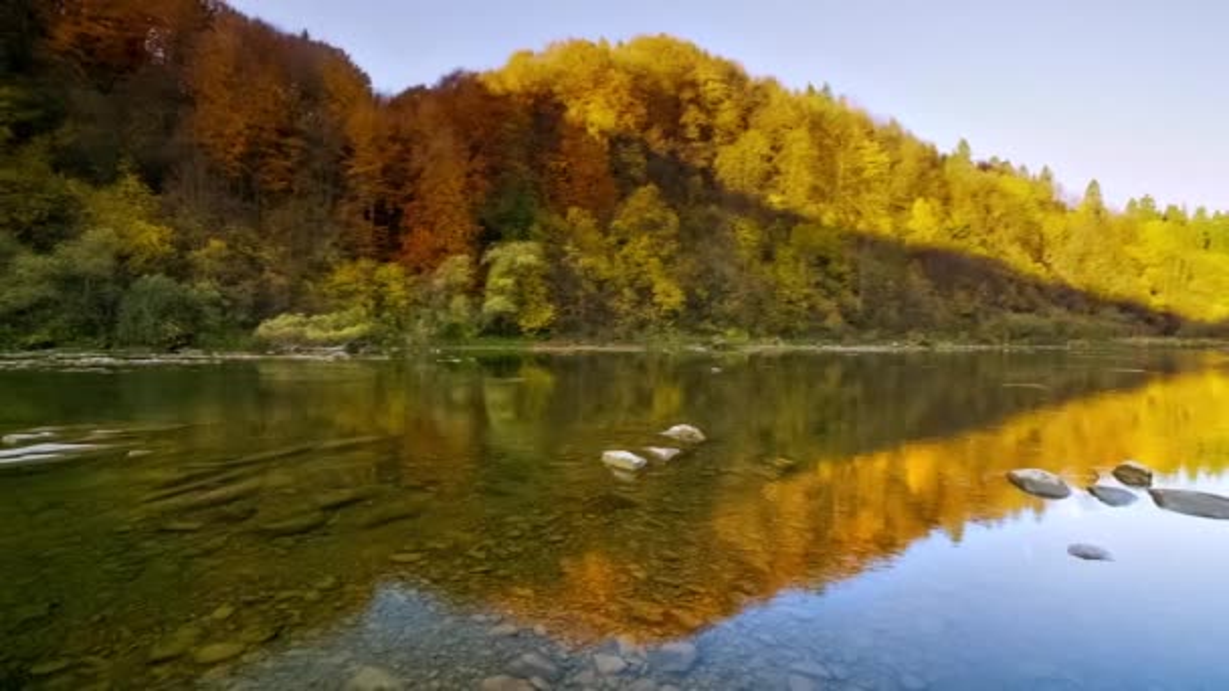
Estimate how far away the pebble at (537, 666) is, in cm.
457.0
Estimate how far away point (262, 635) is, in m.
4.973
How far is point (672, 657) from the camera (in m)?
4.793
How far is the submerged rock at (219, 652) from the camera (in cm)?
468.8
